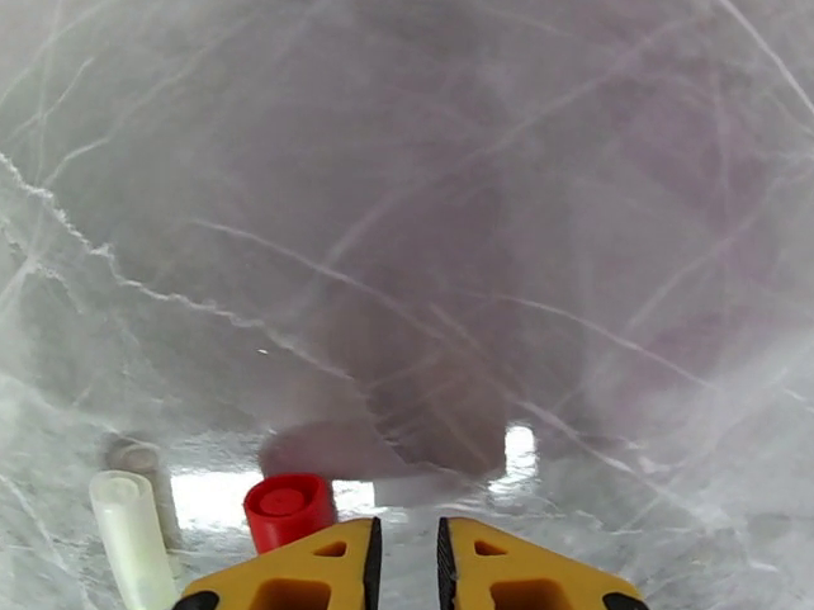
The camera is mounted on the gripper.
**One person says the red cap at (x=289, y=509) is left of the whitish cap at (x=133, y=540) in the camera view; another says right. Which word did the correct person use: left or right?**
Right.

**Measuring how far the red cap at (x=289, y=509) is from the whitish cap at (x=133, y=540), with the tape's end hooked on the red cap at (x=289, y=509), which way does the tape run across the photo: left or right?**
Left.

